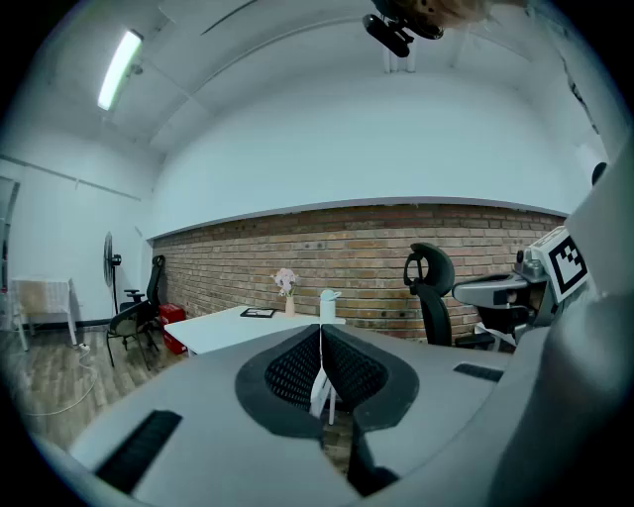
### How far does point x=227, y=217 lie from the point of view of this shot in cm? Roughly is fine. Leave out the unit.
102

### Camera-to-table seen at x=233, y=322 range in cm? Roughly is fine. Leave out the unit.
70

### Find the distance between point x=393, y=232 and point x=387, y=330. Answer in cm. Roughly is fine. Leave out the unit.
57

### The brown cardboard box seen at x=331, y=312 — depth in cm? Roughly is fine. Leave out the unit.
Can't see any brown cardboard box.

